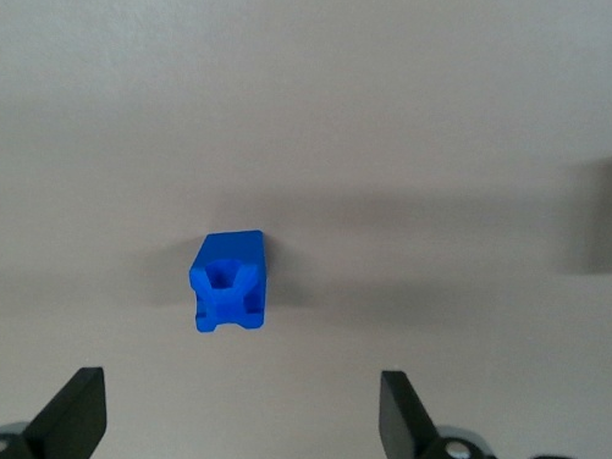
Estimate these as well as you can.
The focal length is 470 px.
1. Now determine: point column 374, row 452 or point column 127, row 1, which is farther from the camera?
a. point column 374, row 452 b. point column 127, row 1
a
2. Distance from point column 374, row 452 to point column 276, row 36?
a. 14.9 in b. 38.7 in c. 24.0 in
a
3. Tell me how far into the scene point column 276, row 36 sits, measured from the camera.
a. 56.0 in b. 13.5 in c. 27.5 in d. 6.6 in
b
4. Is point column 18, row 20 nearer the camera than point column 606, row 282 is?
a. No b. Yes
b
